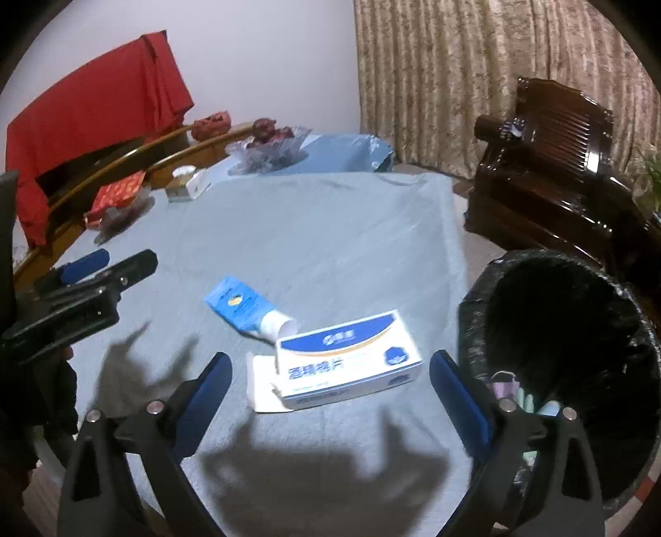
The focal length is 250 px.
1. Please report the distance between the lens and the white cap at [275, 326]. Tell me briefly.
Depth: 22.0 cm.
